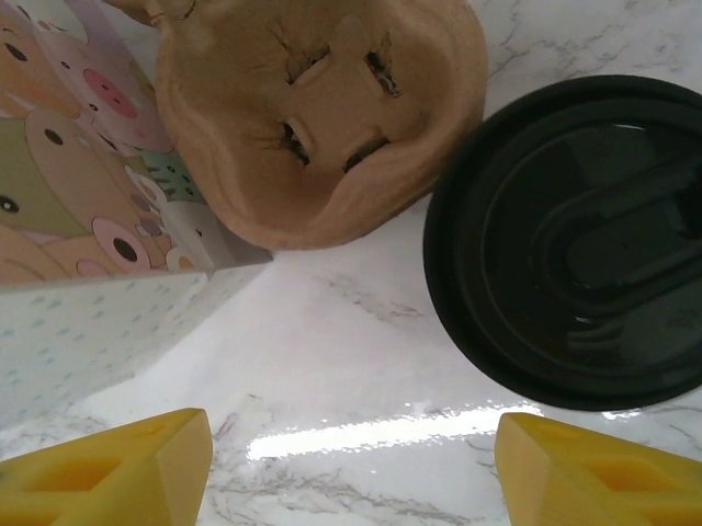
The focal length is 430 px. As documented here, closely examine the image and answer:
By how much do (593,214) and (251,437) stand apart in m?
0.198

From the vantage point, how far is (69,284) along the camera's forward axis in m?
0.108

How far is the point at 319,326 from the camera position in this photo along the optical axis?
21.4 centimetres

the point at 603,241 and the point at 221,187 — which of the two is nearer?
the point at 603,241

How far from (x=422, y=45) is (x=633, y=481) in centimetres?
12.5

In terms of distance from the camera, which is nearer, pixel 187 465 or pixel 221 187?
pixel 187 465

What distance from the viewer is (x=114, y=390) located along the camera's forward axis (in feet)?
0.825

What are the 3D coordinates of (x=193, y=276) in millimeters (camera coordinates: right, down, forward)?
(-57, 4, 155)

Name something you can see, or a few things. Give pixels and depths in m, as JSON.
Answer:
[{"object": "brown pulp carrier", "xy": [318, 121], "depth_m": 0.183}, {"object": "round black lid", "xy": [576, 241], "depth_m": 0.102}, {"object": "marble table", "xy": [362, 330], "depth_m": 0.208}]

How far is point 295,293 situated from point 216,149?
0.280 feet

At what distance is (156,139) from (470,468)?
0.203 m

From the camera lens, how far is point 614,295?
10.2 cm

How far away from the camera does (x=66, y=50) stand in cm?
16.5

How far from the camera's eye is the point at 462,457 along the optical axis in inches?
7.82

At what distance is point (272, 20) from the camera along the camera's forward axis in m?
0.161

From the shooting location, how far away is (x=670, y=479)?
6.4 cm

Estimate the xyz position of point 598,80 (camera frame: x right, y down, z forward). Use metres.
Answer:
(0.062, -0.047, 0.107)

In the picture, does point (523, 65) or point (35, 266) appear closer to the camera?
point (35, 266)
